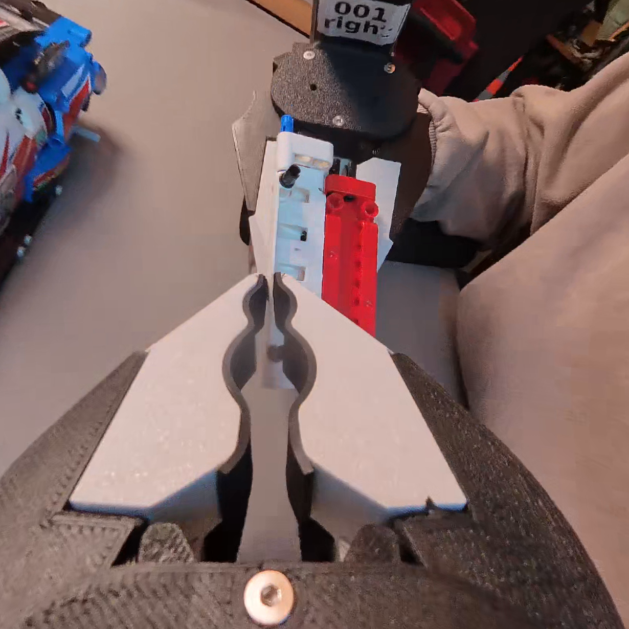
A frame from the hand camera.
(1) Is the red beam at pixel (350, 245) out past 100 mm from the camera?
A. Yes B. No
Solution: A.
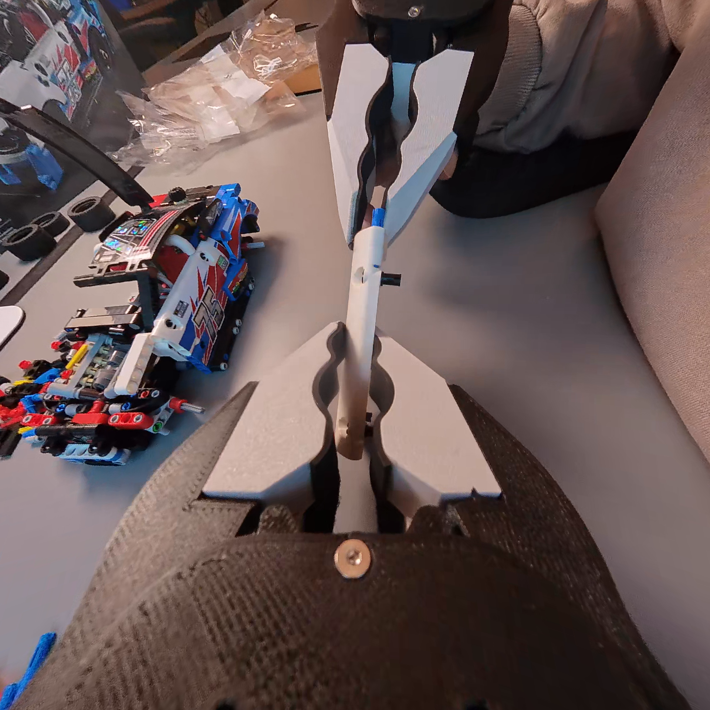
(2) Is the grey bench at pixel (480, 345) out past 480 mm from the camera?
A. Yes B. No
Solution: B.
